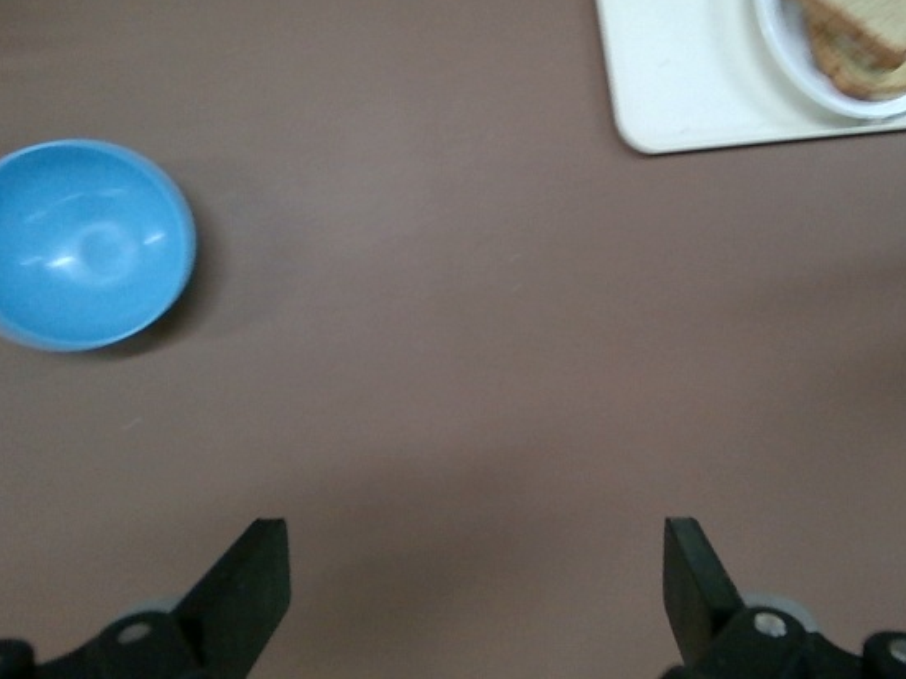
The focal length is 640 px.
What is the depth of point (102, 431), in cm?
45.0
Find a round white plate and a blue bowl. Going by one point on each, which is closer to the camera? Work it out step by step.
Round white plate: pixel (778, 12), depth ≈ 58.8 cm
Blue bowl: pixel (91, 227), depth ≈ 44.3 cm
Depths: 44.3 < 58.8
Closer to the camera: blue bowl
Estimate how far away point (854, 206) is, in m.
0.61
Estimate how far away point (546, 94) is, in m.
0.54
